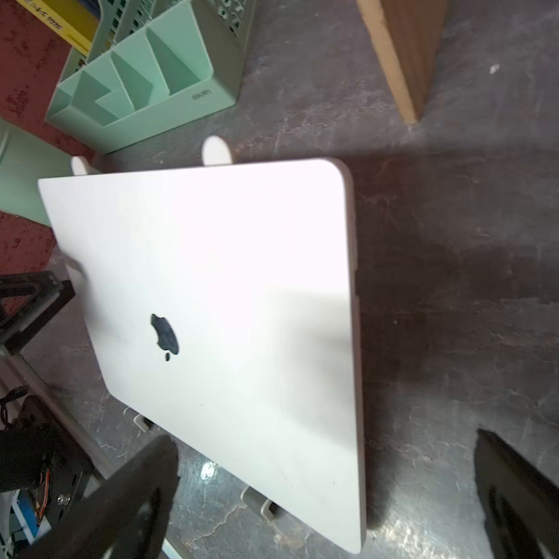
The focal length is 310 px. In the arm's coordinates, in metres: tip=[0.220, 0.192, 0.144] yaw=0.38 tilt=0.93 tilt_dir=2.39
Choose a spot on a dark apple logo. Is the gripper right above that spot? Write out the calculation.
Dark apple logo: at (168, 344)
Where the gripper would land: (423, 424)
Offset right in the picture ~ -0.161 m
Offset up in the picture ~ 0.048 m
Picture right, in the arm's axes = (cos(yaw), sin(yaw)) = (cos(0.38), sin(0.38)) = (0.929, 0.371)
Picture up, in the arm's axes = (-sin(yaw), cos(yaw)) = (-0.371, 0.929)
Move = offset right * picture right + offset up * picture up = -0.161 * (0.929, 0.371) + 0.048 * (-0.371, 0.929) = (-0.167, -0.015) m
Goal = tip + move = (0.220, 0.192) + (-0.167, -0.015) = (0.053, 0.177) m
Distance to move = sqrt((-0.167)**2 + (-0.015)**2) = 0.168 m
Lined up (within 0.02 m)? 0.168 >= 0.02, so no
